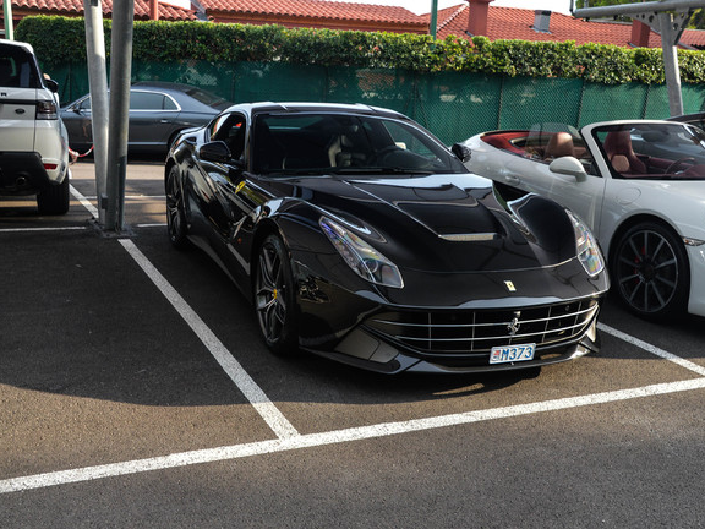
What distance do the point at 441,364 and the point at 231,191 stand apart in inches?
85.5

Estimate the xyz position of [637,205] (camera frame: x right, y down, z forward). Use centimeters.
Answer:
(211, -44, 599)

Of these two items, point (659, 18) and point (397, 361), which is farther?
point (659, 18)

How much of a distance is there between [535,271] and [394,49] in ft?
45.6

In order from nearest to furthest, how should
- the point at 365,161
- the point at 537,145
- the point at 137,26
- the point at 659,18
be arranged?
the point at 365,161 < the point at 537,145 < the point at 659,18 < the point at 137,26

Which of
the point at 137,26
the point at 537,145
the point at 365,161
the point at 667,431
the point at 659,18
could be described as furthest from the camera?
the point at 137,26

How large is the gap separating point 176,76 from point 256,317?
1311 centimetres

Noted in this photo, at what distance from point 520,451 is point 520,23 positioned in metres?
41.5

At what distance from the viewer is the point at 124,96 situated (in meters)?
7.44

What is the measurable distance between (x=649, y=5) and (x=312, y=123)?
26.8 ft

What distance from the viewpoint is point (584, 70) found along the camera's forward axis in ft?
60.1

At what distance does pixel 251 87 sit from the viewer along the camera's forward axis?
678 inches

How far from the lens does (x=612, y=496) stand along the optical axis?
3301 millimetres

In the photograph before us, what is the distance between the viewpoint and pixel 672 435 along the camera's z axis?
12.9ft

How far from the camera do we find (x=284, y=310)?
4567mm

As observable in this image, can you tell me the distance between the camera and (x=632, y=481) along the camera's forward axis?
343 cm

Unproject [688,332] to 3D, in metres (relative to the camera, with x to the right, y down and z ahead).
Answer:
(2.37, 0.48, 5.71)

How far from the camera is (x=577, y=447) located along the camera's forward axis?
148 inches

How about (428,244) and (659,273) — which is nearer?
(428,244)

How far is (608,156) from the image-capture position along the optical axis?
6.62 m

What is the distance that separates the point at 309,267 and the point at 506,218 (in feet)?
4.24

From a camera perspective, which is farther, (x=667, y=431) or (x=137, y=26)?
(x=137, y=26)

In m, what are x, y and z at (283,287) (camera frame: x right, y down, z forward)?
(-0.40, 0.13, 4.63)
